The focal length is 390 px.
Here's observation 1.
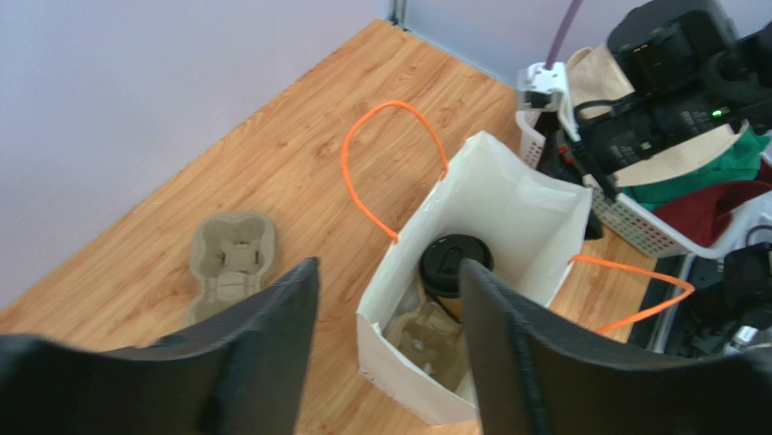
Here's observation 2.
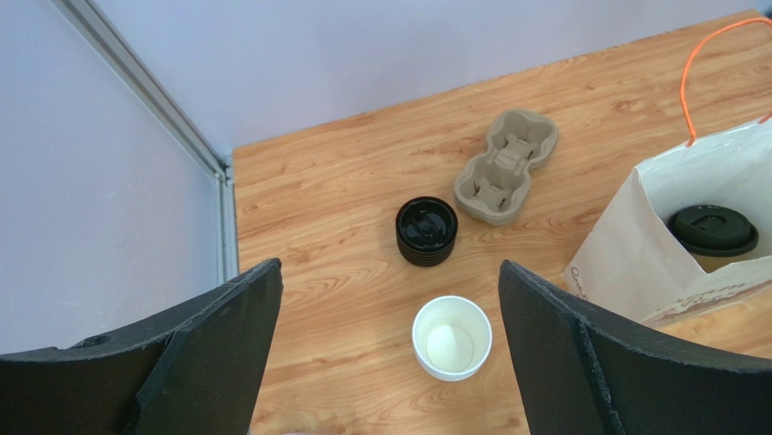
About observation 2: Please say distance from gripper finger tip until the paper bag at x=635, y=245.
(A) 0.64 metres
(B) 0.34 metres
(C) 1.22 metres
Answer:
(B) 0.34 metres
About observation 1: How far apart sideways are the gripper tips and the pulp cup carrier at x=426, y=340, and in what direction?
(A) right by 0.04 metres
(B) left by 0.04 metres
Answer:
(A) right by 0.04 metres
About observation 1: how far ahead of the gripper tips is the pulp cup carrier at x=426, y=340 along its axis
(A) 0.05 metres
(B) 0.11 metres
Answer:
(B) 0.11 metres
